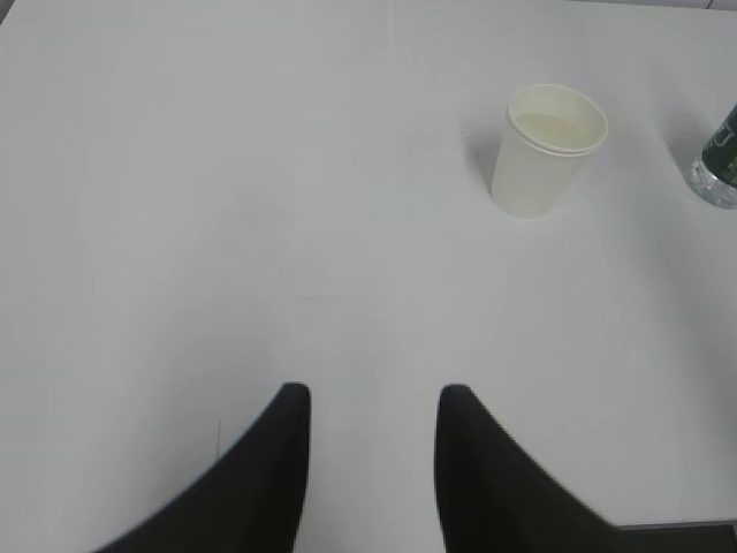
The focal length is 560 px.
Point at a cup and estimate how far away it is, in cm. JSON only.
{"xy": [556, 127], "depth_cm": 44.8}
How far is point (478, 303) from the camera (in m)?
0.405
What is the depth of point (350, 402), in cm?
35.2
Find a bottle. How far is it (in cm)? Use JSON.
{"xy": [712, 179], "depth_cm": 47.6}
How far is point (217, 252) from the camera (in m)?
0.411
